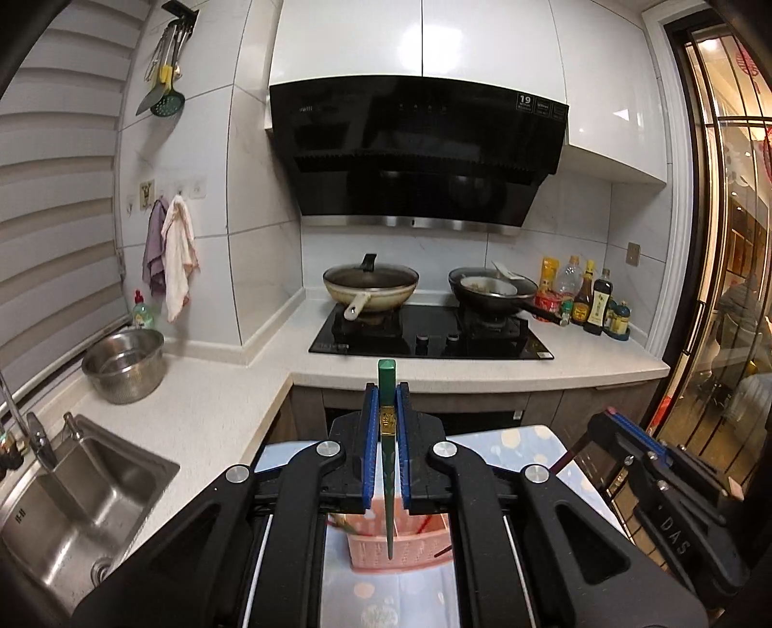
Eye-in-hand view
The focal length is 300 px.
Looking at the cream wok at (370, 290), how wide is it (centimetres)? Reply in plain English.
Edge to edge, the cream wok at (370, 290) spans 17.9 centimetres.
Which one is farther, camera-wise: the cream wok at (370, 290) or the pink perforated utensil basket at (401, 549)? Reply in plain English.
Depth comparison of the cream wok at (370, 290) and the pink perforated utensil basket at (401, 549): the farther is the cream wok.
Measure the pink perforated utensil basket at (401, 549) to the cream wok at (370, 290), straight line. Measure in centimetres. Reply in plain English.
distance from the pink perforated utensil basket at (401, 549) to the cream wok at (370, 290) is roughly 69.1 centimetres
